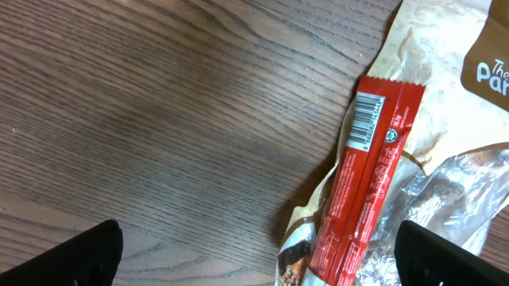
Question: What is the maximum extent of the barcode?
a) 0.033 metres
b) 0.022 metres
Answer: a)

Question: how wide the barcode is, in m?
Answer: 0.013 metres

Question: What's the camera depth reading for the barcode?
a) 0.148 metres
b) 0.080 metres
c) 0.024 metres
d) 0.043 metres
Answer: a)

